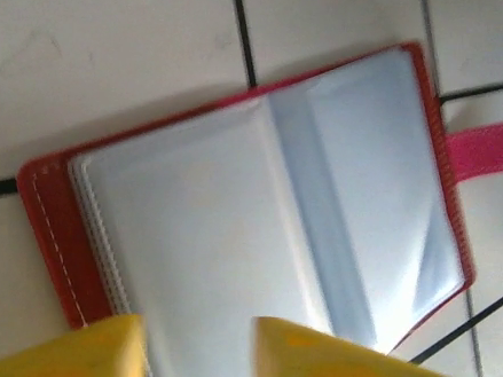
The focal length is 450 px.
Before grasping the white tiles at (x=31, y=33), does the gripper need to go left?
Yes.
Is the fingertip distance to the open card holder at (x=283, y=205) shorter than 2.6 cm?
No.
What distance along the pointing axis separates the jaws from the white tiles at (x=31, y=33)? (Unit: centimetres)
About 4.1 cm along the axis.
